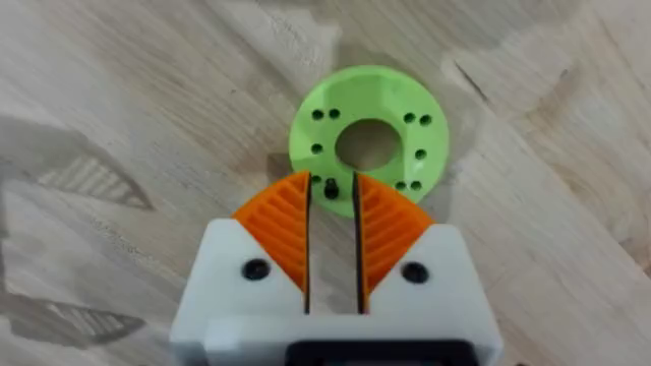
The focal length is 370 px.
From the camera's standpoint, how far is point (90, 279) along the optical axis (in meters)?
0.263

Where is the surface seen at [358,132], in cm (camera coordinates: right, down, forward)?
(1.6, -2.6, 21.2)

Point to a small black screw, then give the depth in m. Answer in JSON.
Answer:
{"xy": [331, 188], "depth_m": 0.211}

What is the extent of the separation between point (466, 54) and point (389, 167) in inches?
2.97

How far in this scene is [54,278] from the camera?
10.36 inches

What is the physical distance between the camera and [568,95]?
0.699 feet

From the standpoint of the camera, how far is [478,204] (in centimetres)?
23.8

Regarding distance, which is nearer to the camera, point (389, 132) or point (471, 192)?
point (389, 132)

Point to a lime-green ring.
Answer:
(368, 137)

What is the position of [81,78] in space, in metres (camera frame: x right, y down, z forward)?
(-0.142, -0.057, 0.213)

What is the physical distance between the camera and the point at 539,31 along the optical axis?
0.201 meters

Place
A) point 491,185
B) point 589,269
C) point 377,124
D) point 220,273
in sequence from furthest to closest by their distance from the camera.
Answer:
1. point 589,269
2. point 491,185
3. point 377,124
4. point 220,273

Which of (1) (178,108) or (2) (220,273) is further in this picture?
(1) (178,108)

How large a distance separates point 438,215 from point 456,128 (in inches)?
2.26

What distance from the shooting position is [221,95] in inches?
8.47

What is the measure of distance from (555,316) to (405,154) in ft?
0.591

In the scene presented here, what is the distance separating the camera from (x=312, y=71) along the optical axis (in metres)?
0.210

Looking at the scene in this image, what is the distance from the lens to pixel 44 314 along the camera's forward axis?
10.84 inches

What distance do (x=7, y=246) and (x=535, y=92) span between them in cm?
35.4
